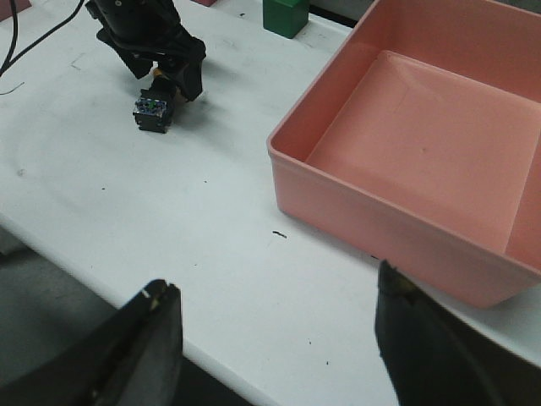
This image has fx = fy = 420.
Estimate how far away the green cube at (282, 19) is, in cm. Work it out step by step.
Real size ≈ 6.1 cm
Endpoints: (264, 19), (307, 19)
Size in the image = 307 - 264 = 43 px
Distance = focal length * real size / size in the image = 420 * 6.1 / 43 = 59.6 cm
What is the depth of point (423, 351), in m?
0.084
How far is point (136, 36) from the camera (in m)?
0.421
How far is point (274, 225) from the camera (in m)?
0.421
